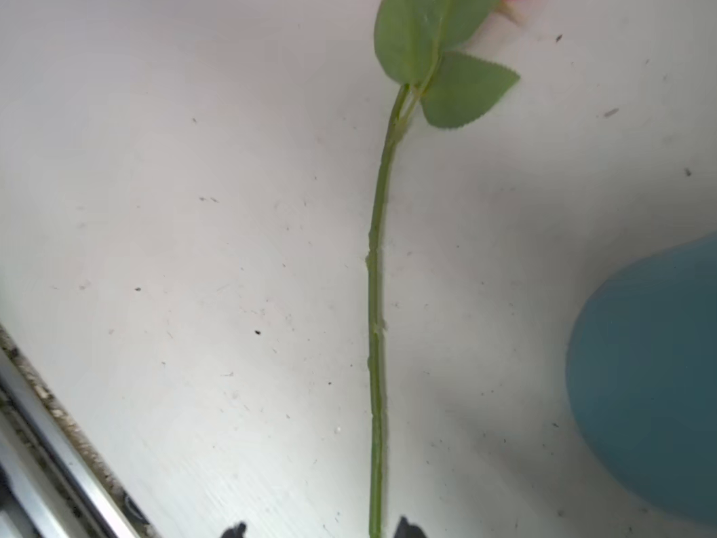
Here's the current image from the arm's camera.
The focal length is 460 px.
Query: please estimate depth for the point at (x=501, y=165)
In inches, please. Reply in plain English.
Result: Looking through the camera, the point at (x=501, y=165) is about 9.2 inches away.
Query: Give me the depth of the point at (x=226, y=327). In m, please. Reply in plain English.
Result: The point at (x=226, y=327) is at a depth of 0.218 meters.
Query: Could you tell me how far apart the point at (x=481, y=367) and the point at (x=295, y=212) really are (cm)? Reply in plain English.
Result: Going straight from the point at (x=481, y=367) to the point at (x=295, y=212) covers 11.4 centimeters.
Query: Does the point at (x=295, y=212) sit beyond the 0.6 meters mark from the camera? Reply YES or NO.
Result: NO
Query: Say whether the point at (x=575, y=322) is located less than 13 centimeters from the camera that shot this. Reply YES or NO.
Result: NO
